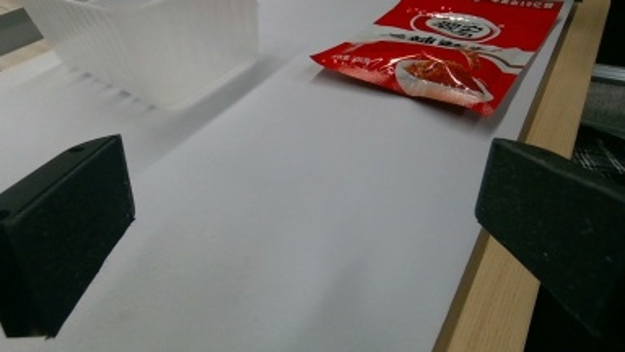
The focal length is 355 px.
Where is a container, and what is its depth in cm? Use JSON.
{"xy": [147, 26], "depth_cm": 25.2}
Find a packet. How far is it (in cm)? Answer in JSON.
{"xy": [445, 48], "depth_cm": 30.2}
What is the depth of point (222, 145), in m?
0.27
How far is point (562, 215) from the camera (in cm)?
6.7
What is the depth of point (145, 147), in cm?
27.7
